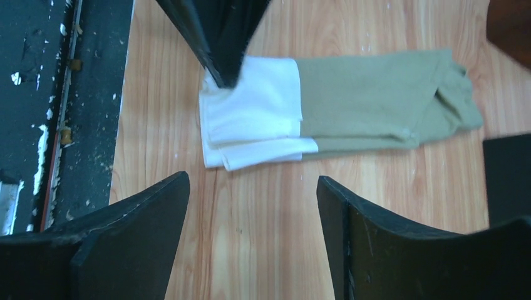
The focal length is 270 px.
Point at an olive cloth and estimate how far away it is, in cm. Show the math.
Pixel: (323, 107)
Endpoints: (333, 57), (345, 154)
Size in the image = sqrt((345 - 333)**2 + (154 - 57)**2) = 98 px
Physical size ~ 9.0 cm
Depth = focal length * physical size / size in the image = 270 * 9.0 / 98 = 24.8 cm
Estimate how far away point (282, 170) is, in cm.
21.4
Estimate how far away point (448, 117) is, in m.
0.273
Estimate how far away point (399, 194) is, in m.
0.247
